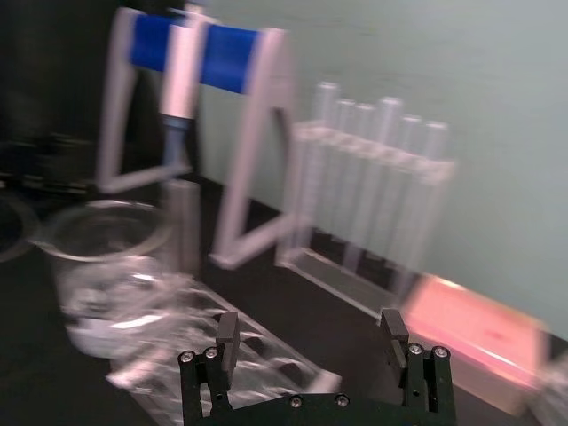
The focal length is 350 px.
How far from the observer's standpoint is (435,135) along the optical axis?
0.987ft

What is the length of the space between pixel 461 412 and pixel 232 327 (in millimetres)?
256

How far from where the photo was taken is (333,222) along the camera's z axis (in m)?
0.933

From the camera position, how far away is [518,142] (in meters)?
0.596

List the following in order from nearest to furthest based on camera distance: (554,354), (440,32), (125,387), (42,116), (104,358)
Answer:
(125,387) → (104,358) → (554,354) → (440,32) → (42,116)

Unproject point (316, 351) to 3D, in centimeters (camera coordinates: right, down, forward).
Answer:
(3.3, 13.7, 34.6)

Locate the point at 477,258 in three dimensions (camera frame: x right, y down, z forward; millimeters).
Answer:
(401, 93, 719)

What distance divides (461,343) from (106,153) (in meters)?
0.557

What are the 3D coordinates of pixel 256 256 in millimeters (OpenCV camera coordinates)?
(-37, 58, 477)

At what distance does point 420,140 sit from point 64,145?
60.7 cm

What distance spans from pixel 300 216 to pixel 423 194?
6.02 inches

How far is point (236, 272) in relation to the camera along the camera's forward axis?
44.7cm

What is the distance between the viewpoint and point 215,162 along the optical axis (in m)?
1.077

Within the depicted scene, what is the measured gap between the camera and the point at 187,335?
0.332 m

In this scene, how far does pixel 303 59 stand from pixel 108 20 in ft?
1.459

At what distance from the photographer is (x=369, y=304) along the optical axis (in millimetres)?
407

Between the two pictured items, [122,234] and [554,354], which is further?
[554,354]

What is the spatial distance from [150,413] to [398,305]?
0.893ft

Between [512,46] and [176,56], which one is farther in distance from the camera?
[512,46]

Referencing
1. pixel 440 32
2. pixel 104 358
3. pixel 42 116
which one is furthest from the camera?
pixel 42 116

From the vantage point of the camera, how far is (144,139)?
38.17 inches

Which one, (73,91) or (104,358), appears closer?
(104,358)

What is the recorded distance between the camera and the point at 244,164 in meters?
0.395
